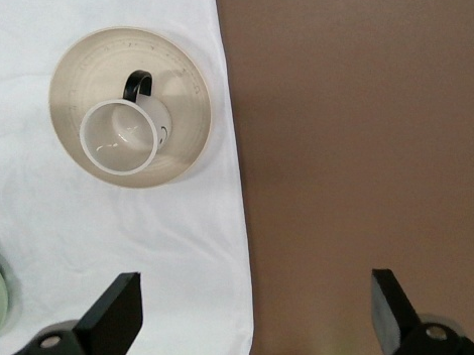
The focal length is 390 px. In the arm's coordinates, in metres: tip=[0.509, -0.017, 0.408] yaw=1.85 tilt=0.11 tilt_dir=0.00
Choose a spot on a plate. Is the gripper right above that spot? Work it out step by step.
Plate: at (185, 90)
Spot straight below the gripper: (280, 115)
Offset right in the picture ~ -0.132 m
Offset up in the picture ~ 0.039 m
Picture right, in the arm's axes = (cos(yaw), sin(yaw)) = (cos(1.85), sin(1.85)) = (-0.276, 0.961)
Picture up, in the arm's axes = (-sin(yaw), cos(yaw)) = (-0.961, -0.276)
Move = offset right * picture right + offset up * picture up = -0.132 * (-0.276, 0.961) + 0.039 * (-0.961, -0.276) = (-0.001, -0.138) m
Target = tip + move = (0.509, -0.017) + (-0.001, -0.138) = (0.508, -0.155) m
Length of the move = sqrt((-0.001)**2 + (-0.138)**2) = 0.138 m
Lined up (within 0.02 m)? 0.138 >= 0.02, so no
